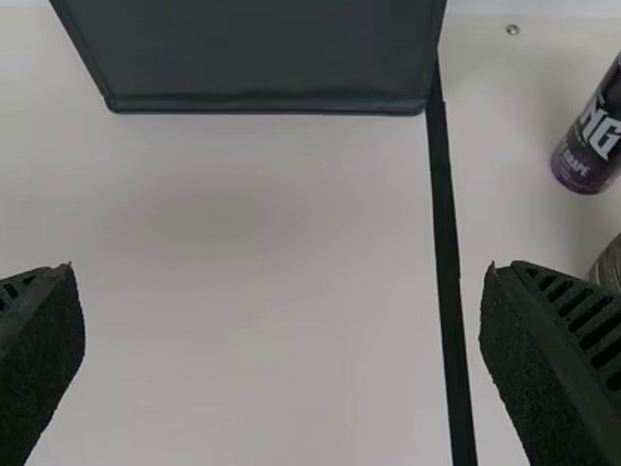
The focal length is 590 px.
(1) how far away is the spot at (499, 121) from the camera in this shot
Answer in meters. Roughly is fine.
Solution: Around 0.54 m
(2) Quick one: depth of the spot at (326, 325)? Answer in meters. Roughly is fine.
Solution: Around 0.45 m
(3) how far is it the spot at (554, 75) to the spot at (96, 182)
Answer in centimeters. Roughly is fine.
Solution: Around 44 cm
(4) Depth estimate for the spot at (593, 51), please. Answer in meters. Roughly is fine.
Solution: Around 0.58 m
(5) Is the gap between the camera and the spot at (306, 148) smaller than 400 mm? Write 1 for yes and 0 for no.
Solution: 0
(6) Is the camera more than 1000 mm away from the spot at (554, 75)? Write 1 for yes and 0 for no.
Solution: 0
